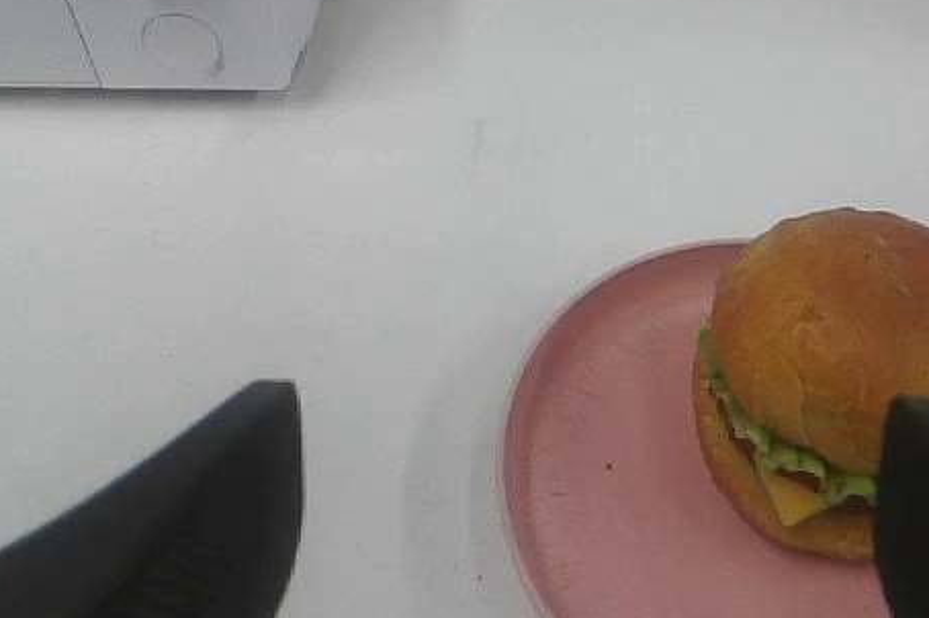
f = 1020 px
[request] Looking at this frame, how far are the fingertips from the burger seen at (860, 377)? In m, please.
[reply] Something like 0.210 m.
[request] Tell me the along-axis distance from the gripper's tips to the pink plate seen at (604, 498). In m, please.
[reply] Looks like 0.209 m.
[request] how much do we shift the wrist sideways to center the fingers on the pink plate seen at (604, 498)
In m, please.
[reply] That's 0.005 m right.
